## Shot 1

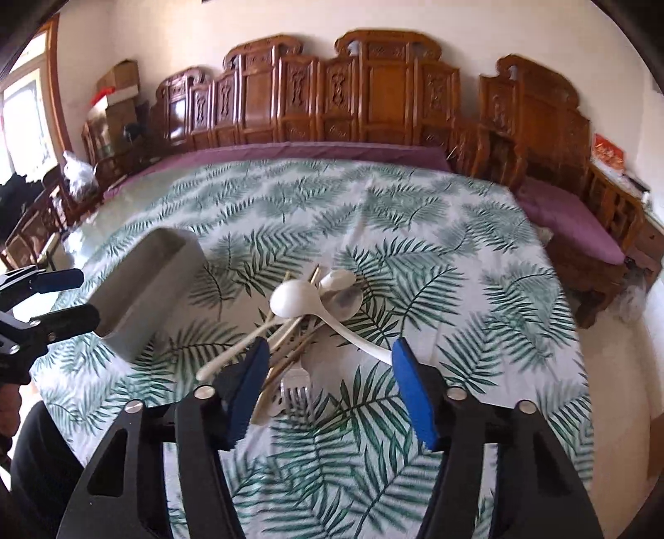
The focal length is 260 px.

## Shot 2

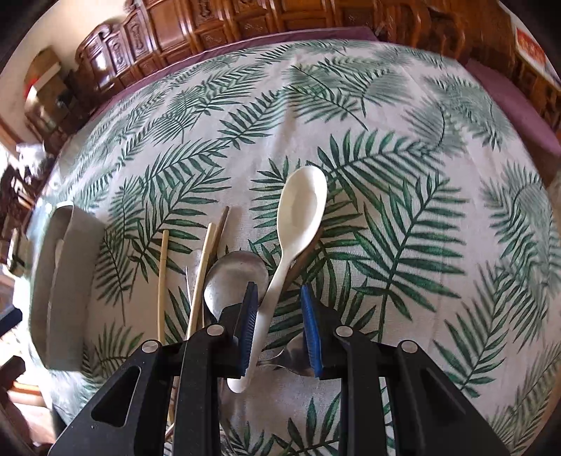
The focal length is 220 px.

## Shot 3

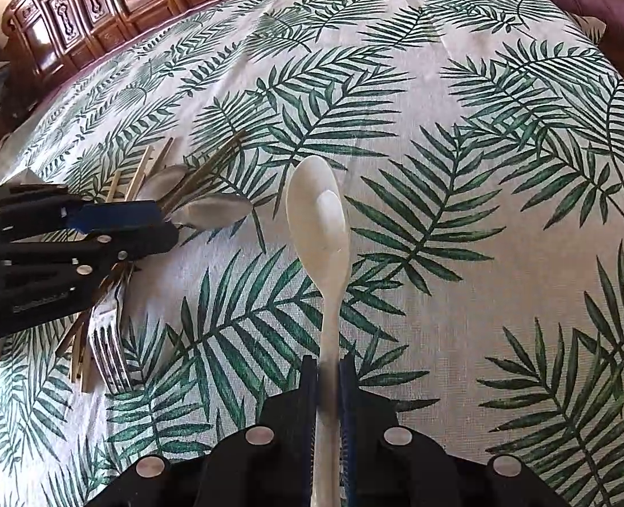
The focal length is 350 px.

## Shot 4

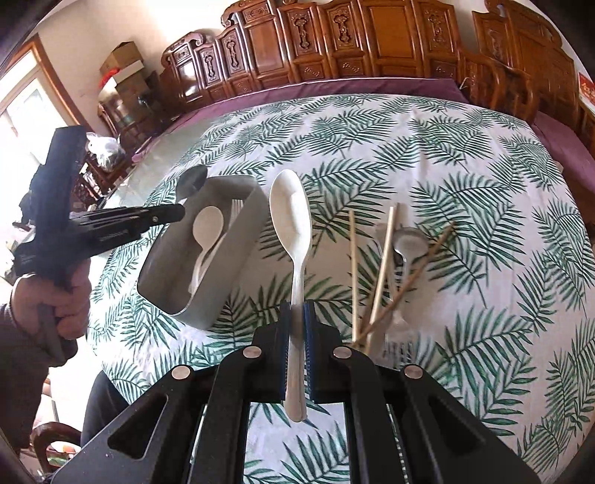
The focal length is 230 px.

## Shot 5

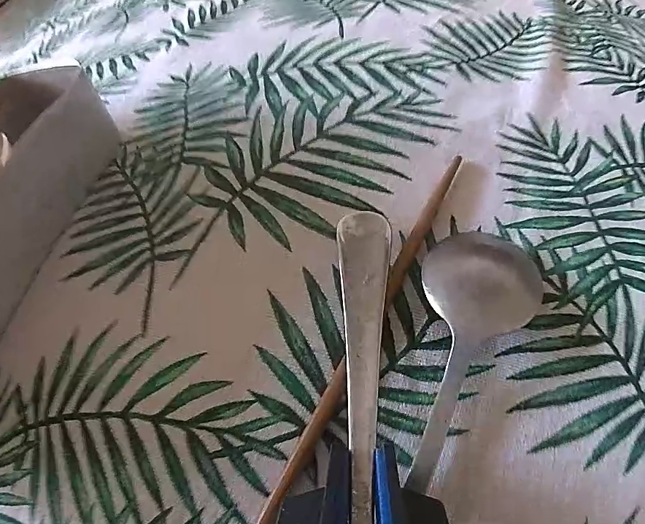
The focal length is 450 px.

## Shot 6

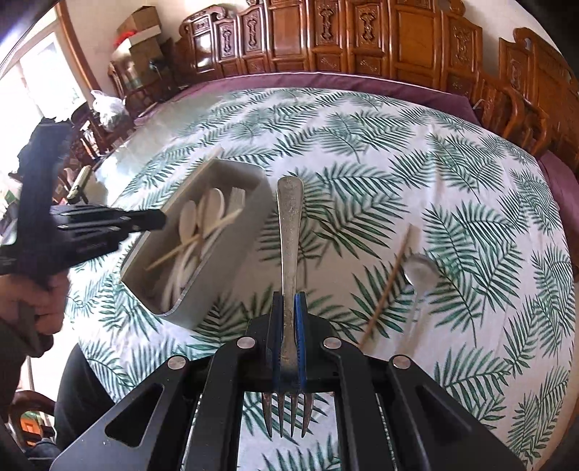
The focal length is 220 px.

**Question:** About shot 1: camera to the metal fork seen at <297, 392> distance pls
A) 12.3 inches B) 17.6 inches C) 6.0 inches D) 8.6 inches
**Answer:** D

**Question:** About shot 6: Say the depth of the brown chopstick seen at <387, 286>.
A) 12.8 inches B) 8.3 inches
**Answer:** B

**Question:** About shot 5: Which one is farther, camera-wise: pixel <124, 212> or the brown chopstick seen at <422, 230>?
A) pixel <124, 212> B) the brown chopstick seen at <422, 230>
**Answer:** A

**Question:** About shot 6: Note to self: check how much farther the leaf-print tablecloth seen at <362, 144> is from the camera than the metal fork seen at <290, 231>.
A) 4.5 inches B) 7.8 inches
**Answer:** B

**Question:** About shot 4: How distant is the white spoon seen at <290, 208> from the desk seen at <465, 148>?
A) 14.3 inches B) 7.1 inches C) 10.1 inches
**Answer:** A

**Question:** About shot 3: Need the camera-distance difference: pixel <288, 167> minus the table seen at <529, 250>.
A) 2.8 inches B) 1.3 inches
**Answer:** A

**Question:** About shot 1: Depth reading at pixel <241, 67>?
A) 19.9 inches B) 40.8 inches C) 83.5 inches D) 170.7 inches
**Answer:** B

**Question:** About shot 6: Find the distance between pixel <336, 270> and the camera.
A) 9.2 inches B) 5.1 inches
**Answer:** A

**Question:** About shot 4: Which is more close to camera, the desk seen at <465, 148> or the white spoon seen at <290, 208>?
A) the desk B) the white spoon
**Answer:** B

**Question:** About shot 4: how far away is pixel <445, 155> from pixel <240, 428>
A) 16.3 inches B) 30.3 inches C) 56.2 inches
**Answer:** A

